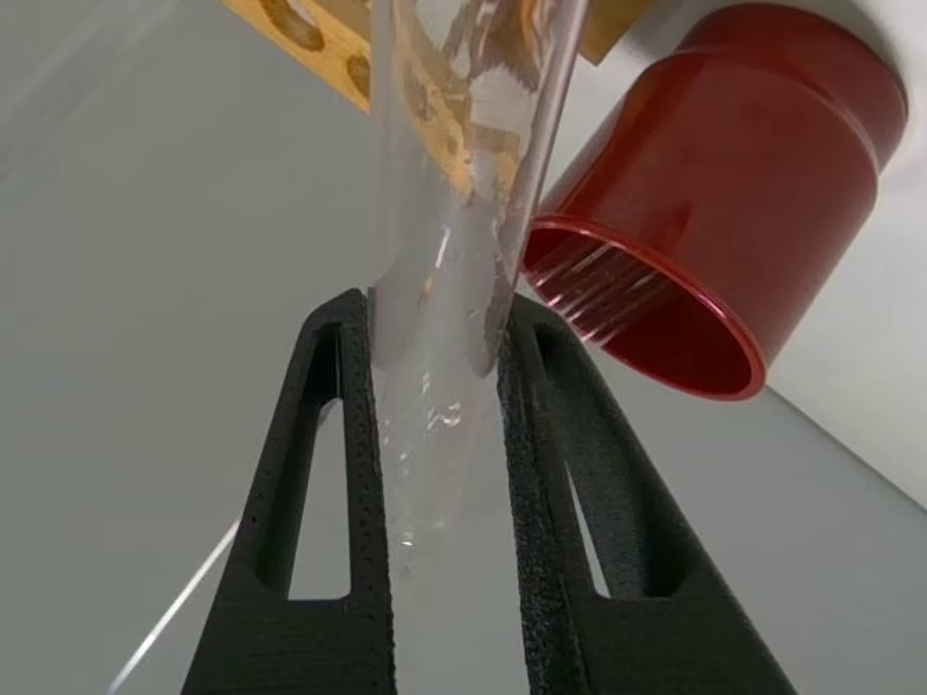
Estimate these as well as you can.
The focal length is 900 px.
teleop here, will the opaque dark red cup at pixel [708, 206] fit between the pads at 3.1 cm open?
No
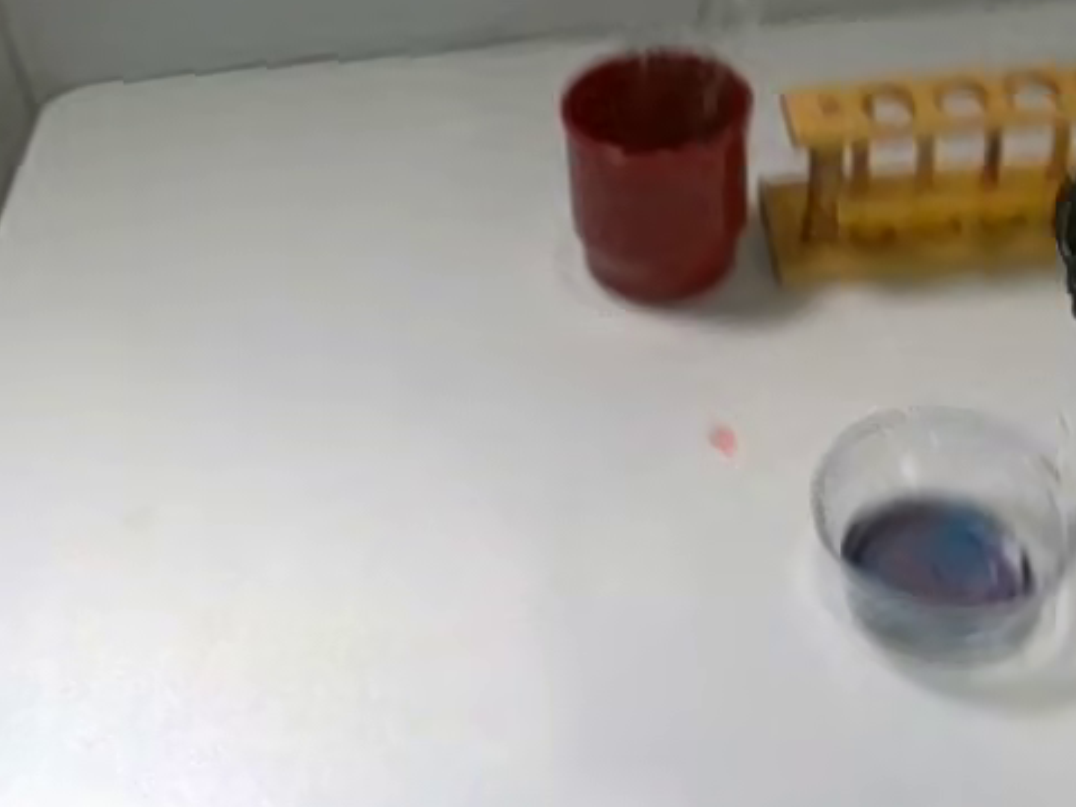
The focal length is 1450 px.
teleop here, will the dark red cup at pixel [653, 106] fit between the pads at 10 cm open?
Yes
